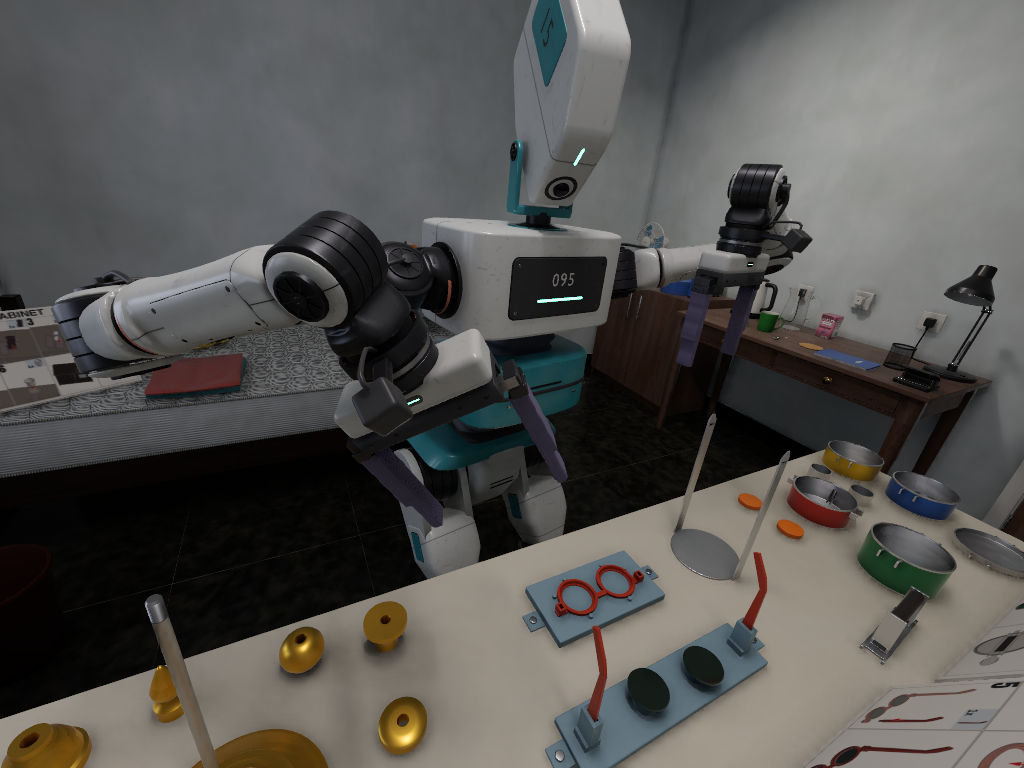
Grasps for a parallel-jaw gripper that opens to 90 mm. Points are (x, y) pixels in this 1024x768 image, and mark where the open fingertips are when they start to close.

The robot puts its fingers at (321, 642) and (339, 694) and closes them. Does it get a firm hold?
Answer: No

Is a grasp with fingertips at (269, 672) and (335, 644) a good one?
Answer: Yes

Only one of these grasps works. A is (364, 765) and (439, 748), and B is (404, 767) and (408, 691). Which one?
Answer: B

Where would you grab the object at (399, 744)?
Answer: [[365, 736], [436, 719]]

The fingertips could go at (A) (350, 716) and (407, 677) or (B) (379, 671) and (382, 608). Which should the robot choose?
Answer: B

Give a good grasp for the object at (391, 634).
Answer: [[355, 643], [415, 630]]

